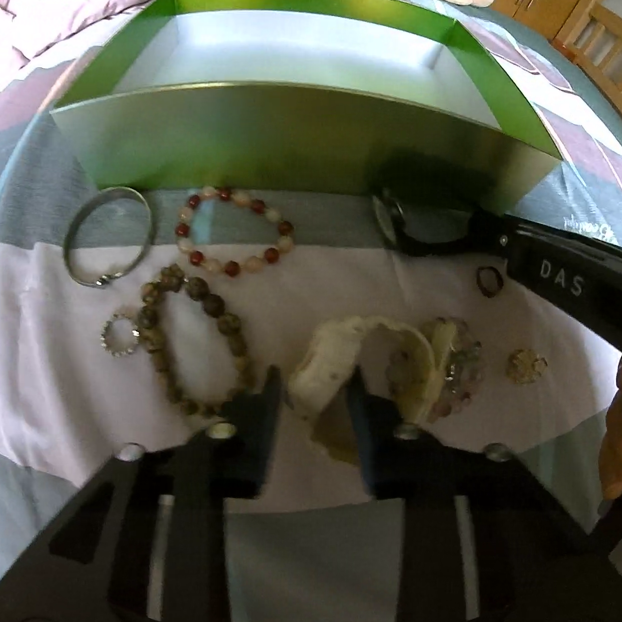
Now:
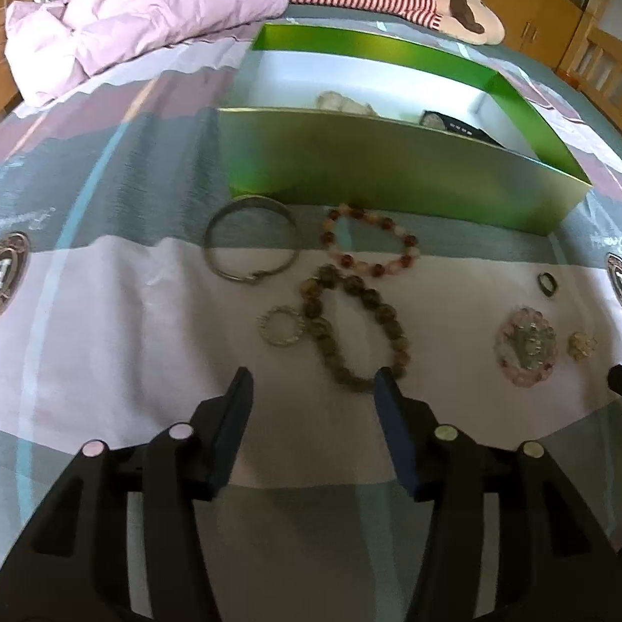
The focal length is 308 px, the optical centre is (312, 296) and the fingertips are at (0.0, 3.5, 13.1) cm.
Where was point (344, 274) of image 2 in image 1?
[188, 275]
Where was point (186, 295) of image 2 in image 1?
[42, 303]
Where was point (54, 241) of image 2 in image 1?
out of view
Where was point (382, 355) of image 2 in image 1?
[223, 375]
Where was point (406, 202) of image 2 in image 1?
[298, 179]
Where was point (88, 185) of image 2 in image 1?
out of view
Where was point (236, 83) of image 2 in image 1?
[93, 68]
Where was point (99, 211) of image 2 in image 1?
out of view
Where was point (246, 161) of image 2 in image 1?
[91, 154]
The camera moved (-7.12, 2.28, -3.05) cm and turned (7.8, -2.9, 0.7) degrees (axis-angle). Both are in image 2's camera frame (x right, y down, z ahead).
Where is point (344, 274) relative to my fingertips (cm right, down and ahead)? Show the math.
In image 1: (188, 275)
Lens distortion: small
Corrected for the turn = (188, 275) rotated by (-7.8, 2.9, -0.7) degrees = (206, 318)
Parallax in x = 206 - 344 = -138 px
Pixels from centre = 206 - 312 = -106 px
Depth = (focal length × move right - pixels from centre × move ahead) / parallax = (308 × (-7.12) - (-106) × (-3.05)) / (-138) = (-2192.96 - 323.3) / (-138) = -2516.26 / (-138) = 18.2 cm
Right of the camera = (x - centre x) × depth / focal length = (344 - 312) × 18.2 / 308 = 1.9 cm
Down from the camera = (y - centre y) × depth / focal length = (274 - 296) × 18.2 / 308 = -1.3 cm
From the fingertips = (right, down, depth) - fingertips = (1.9, -1.3, 18.2) - (0.0, 3.5, 13.1) = (1.9, -4.8, 5.1) cm
Would closing now pinch that exact spot? no
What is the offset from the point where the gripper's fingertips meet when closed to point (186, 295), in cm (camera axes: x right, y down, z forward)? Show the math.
In image 1: (42, 303)
Lens distortion: too large to triangulate
Depth ≈ 15.9 cm
Right of the camera ≈ -6.9 cm
Down from the camera ≈ 0.0 cm
From the fingertips = (right, down, depth) - fingertips = (-6.9, 0.0, 15.9) - (0.0, 3.5, 13.1) = (-6.9, -3.5, 2.8) cm
Would closing now pinch that exact spot? no
